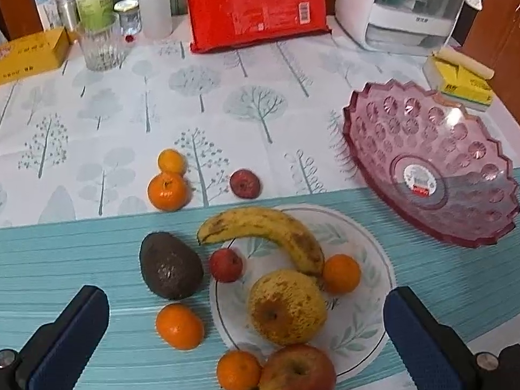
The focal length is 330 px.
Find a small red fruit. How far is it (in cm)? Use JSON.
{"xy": [224, 264], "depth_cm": 31.1}
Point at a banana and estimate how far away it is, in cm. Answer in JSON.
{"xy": [251, 220], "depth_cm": 33.9}
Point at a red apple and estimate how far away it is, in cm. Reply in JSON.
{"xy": [299, 377], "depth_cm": 23.1}
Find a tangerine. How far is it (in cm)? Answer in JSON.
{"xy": [177, 324], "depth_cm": 26.3}
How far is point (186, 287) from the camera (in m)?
0.286
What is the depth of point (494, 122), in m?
0.522
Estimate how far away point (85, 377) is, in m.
0.261
